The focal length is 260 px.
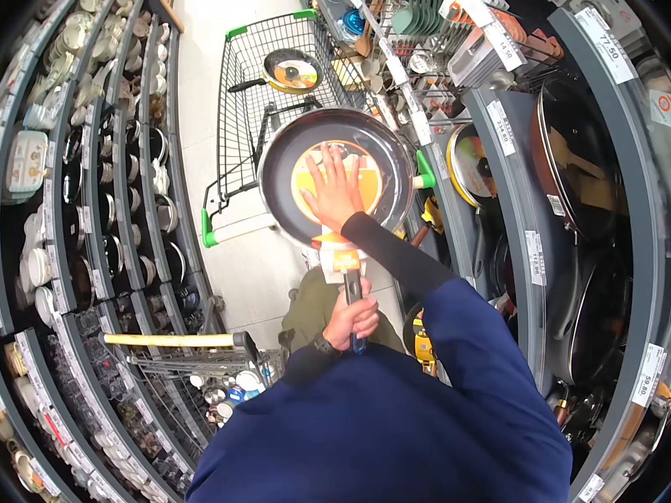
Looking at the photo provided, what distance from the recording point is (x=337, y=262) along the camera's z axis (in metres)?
0.439

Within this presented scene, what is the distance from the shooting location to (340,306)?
1.422ft

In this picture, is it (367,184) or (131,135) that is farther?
(131,135)

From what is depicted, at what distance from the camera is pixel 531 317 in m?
0.386

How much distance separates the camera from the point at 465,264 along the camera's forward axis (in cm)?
64.6

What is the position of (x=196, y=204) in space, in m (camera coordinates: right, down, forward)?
(-0.880, -0.302, 1.455)

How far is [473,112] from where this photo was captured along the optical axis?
0.388 metres

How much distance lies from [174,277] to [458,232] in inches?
52.76

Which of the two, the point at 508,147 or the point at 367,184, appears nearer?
the point at 508,147

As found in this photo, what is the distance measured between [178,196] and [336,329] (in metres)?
1.412

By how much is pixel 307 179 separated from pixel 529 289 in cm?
47.8

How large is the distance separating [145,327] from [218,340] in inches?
24.92

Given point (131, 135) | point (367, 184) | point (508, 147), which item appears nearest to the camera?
point (508, 147)

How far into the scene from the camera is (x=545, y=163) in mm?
294

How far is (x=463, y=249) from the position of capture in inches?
25.22

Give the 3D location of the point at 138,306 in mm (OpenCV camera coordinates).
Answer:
(-817, 216, 822)

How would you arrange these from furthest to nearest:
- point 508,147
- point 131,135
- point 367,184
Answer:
point 131,135 > point 367,184 > point 508,147

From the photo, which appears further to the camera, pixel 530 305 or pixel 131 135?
pixel 131 135

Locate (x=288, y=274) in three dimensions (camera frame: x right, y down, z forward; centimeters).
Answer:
(-27.4, 13.4, 148.6)

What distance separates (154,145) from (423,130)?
147.1 cm

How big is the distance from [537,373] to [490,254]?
37.9 centimetres

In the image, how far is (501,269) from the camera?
0.595 meters

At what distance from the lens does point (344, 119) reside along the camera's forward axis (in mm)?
473
